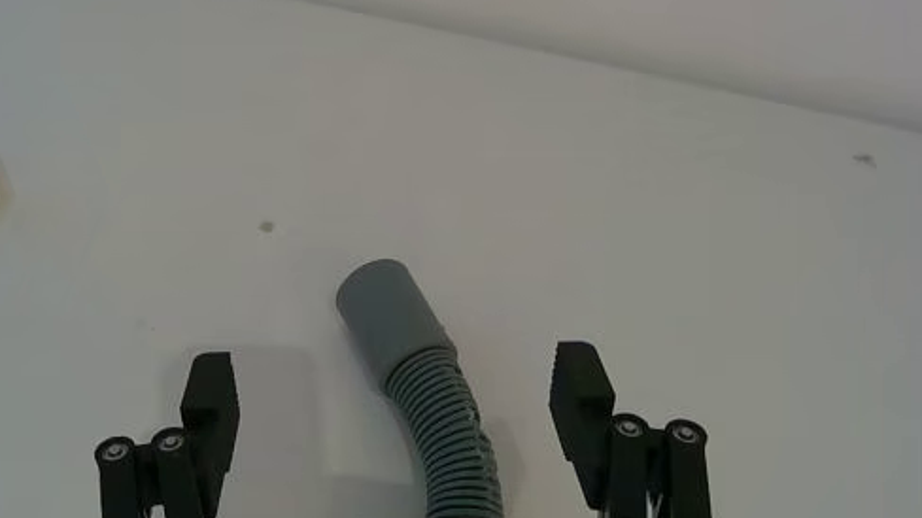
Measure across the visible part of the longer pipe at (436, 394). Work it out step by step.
Real size ≈ 2.2 cm
Edges: (398, 410), (468, 381)
Apparent size = sqrt((468 - 398)^2 + (410 - 381)^2) = 76 px
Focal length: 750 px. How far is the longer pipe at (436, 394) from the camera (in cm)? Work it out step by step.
Depth = focal length * real size / apparent size = 750 * 2.2 / 76 = 21.7 cm
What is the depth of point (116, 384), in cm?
23.2
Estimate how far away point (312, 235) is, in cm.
27.3
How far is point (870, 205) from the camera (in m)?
0.296
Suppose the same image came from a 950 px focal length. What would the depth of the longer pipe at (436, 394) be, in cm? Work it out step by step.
Depth = focal length * real size / apparent size = 950 * 2.2 / 76 = 27.5 cm
